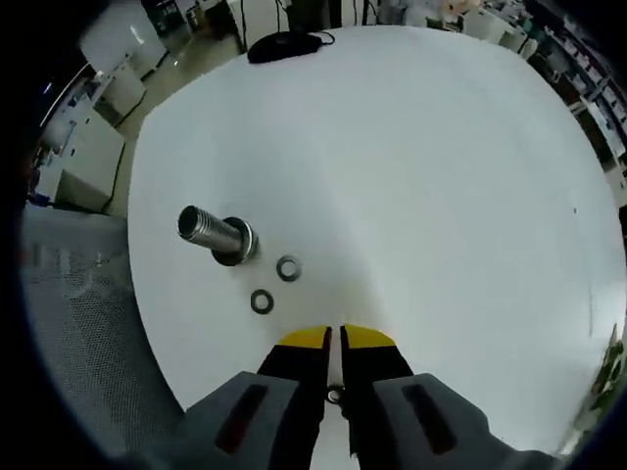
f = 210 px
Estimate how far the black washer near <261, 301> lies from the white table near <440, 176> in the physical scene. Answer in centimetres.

Roughly 18 cm.

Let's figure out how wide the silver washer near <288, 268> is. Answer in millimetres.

Something like 18 mm.

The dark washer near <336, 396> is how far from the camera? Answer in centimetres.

12 cm or so.

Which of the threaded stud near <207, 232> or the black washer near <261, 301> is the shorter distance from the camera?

The threaded stud, by the look of it.

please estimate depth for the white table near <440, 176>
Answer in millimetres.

Around 161 mm.

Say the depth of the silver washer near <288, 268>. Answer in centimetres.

Estimated at 15 cm.

